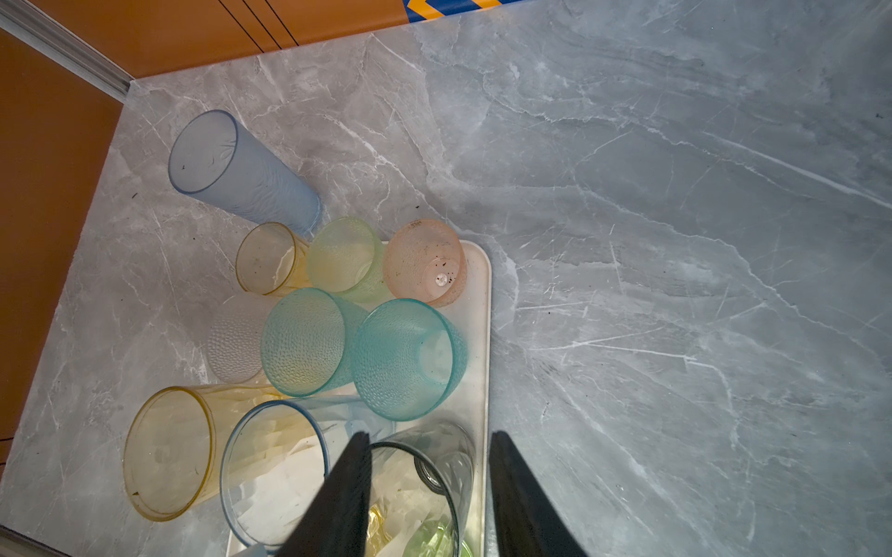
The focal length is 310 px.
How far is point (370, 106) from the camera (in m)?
0.436
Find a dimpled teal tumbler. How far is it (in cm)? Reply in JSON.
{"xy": [407, 351], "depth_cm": 22.3}
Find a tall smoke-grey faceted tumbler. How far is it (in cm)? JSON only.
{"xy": [265, 190], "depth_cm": 32.5}
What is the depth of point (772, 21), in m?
0.321
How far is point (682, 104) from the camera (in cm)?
32.6
